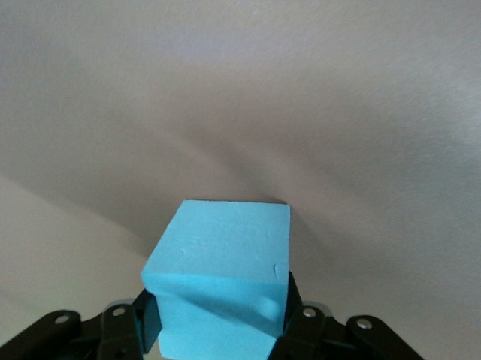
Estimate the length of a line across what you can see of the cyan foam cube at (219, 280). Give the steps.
True size ≈ 6.1 cm
Edges: (142, 278), (287, 282)
Size in the image = sqrt((287 - 142)^2 + (282 - 278)^2) = 145 px
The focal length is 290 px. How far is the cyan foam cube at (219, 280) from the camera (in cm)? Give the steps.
Depth = focal length * true size / size in the image = 290 * 6.1 / 145 = 12.2 cm
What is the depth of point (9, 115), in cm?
16.2
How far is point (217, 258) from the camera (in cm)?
12.8
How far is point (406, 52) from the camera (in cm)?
12.0
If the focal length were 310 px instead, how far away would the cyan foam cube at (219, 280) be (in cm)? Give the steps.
Depth = focal length * true size / size in the image = 310 * 6.1 / 145 = 13.0 cm
